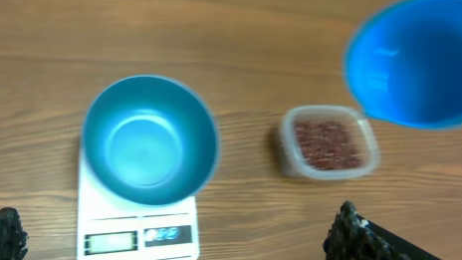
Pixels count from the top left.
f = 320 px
> If the two vertical halves of the frame changed places, would the part of the blue bowl at (149, 129) be found to the left of the centre line?
No
> If the blue bowl at (149, 129) were pushed sideways toward the image's middle, would it go right or left?
Right
> If the white scale at (134, 237) were pushed directly toward the centre of the photo, which way would it move in the image, right or left?
Right
